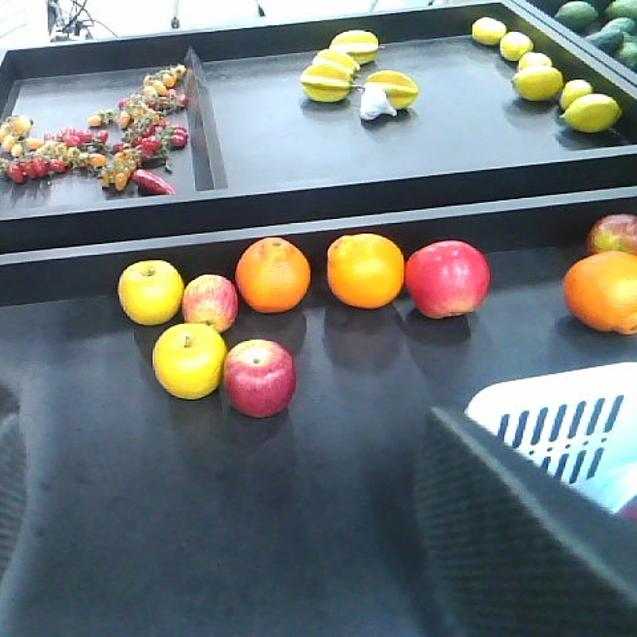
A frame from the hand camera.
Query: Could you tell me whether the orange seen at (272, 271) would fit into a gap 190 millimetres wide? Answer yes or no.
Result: yes
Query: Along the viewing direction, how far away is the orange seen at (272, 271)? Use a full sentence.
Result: From where the picture was taken, the orange seen at (272, 271) is about 767 millimetres away.
